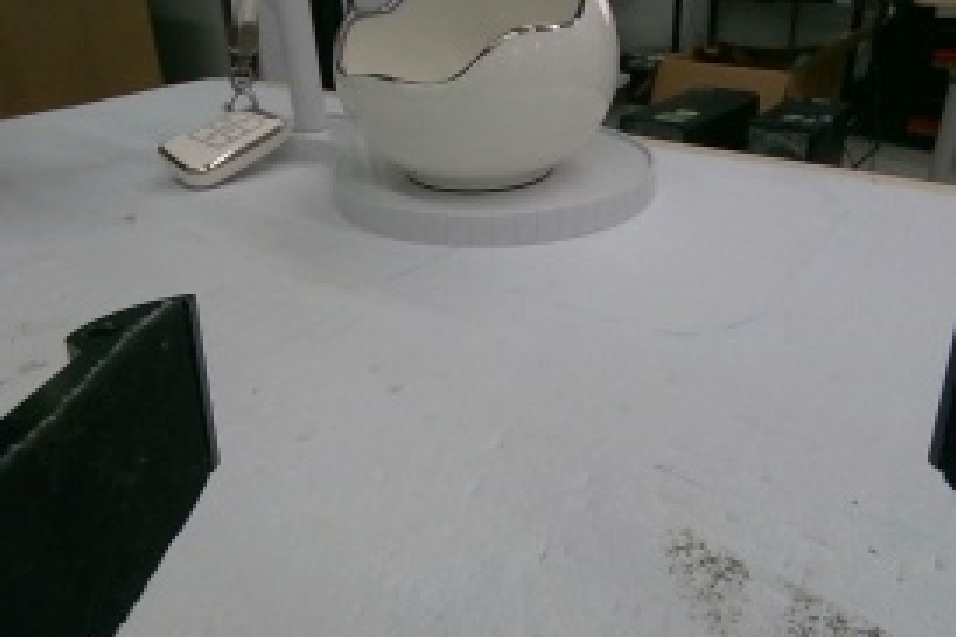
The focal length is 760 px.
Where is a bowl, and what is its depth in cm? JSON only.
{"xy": [478, 64], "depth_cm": 30.3}
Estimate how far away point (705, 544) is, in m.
0.175
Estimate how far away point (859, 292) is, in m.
0.283
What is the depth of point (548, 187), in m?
0.358
